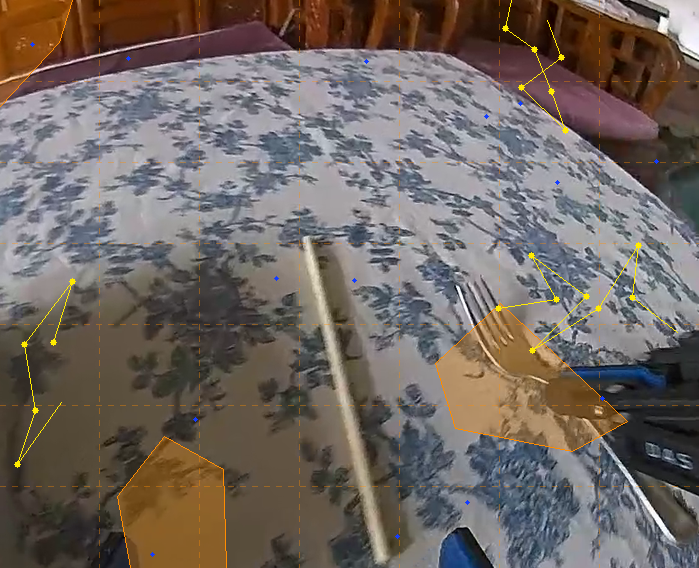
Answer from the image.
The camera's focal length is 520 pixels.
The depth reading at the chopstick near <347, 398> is 22.0 cm.
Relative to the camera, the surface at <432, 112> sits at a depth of 50.7 cm.
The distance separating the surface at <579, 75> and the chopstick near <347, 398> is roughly 142.7 cm.
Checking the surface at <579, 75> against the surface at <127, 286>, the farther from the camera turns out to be the surface at <579, 75>.
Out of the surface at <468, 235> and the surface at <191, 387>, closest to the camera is the surface at <191, 387>.
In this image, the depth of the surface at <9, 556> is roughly 13.5 cm.
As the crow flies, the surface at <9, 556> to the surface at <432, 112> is 50.4 cm.
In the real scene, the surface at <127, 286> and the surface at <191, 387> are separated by 8.2 cm, point to point.
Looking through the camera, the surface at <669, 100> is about 121.3 cm away.
